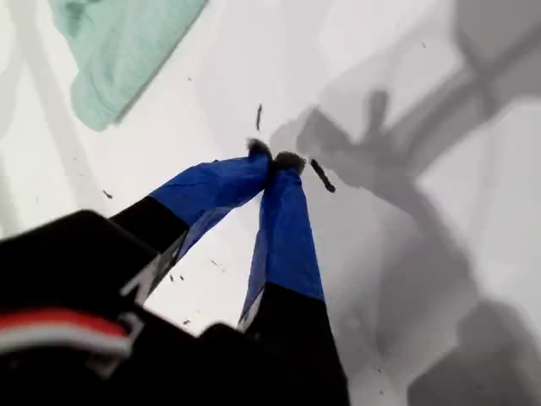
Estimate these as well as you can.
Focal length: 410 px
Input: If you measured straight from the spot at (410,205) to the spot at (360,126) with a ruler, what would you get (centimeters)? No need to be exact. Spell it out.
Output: three centimetres
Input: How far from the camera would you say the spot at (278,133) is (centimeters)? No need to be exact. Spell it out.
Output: eighteen centimetres
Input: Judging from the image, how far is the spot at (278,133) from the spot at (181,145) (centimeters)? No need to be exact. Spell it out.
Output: seven centimetres
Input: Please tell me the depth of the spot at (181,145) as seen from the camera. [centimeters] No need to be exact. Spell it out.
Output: twenty-two centimetres
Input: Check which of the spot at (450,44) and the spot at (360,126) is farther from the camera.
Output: the spot at (360,126)
